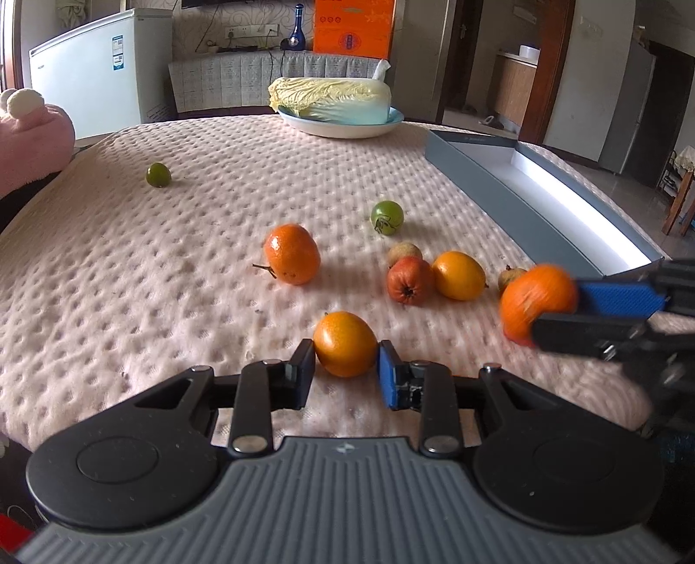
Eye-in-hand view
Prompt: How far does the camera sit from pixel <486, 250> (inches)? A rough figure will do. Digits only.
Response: 11

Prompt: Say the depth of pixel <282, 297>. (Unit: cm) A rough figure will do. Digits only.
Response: 21

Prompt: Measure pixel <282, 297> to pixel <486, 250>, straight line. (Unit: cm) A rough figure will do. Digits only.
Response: 18

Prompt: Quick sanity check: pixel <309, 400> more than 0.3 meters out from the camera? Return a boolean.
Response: false

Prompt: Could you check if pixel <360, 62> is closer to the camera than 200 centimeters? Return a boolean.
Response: true

